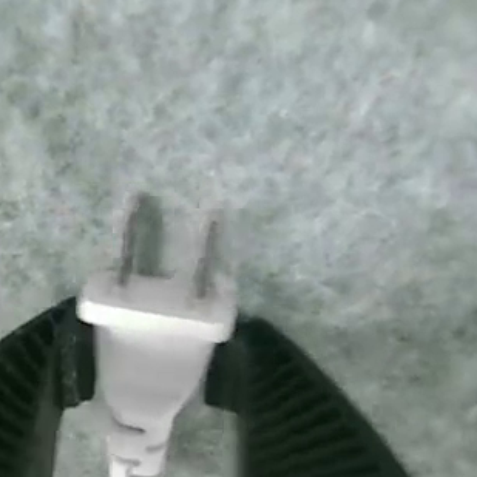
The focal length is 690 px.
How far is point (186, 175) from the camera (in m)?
0.11
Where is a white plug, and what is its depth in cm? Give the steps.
Location: (158, 324)
Opposite edges: (78, 312), (204, 372)
Size in the image = sqrt((204 - 78)**2 + (372 - 312)**2) = 140 px
True size ~ 2.3 cm
Depth = focal length * true size / size in the image = 690 * 2.3 / 140 = 11.3 cm
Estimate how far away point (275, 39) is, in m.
0.09
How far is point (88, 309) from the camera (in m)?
0.11
